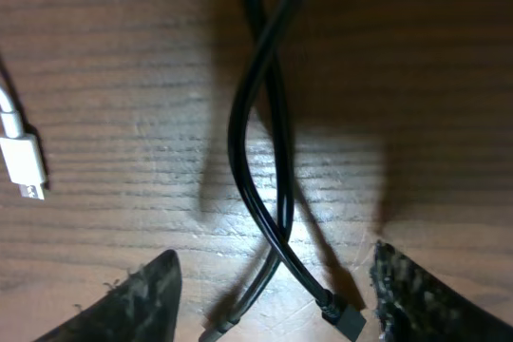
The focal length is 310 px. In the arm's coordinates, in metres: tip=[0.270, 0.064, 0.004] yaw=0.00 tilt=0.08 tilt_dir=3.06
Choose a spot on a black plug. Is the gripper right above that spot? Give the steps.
Black plug: pixel (340, 313)
Spot straight below the gripper: (272, 250)
Offset right in the image ≈ 0.026 m
Offset up in the image ≈ -0.026 m
Image right, in the arm's axes = (cos(yaw), sin(yaw)) = (cos(0.00), sin(0.00)) = (1.000, 0.000)
Image up, in the arm's axes = (-sin(yaw), cos(yaw)) = (0.000, 1.000)
Move = offset right · image right + offset up · image up = 0.026 · (1.000, 0.000) + (-0.026) · (0.000, 1.000) = (0.026, -0.026) m
Goal = tip + move = (0.270, 0.064) + (0.026, -0.026) = (0.296, 0.038) m
Distance to move = √(0.026² + (-0.026)²) = 0.037 m
Lined up (within 0.02 m)? 0.037 ≥ 0.02, so no
